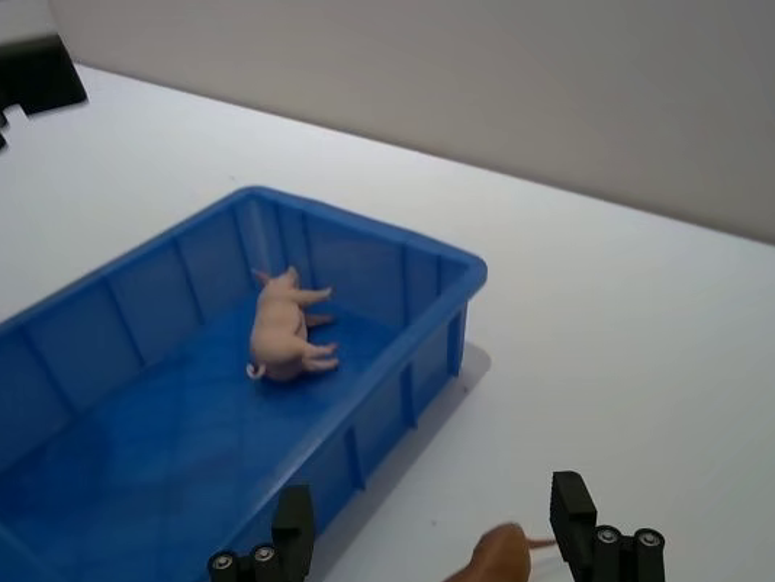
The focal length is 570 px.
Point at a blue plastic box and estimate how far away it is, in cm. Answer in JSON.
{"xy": [375, 247], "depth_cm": 33.6}
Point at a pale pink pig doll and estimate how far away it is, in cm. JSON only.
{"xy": [285, 321], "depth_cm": 33.2}
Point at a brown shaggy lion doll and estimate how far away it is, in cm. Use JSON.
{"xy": [478, 571], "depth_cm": 20.4}
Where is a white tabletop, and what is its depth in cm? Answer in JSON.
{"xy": [679, 363], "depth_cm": 35.3}
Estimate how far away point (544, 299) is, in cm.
40.2
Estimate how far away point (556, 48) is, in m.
0.46
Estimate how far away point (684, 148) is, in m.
0.45
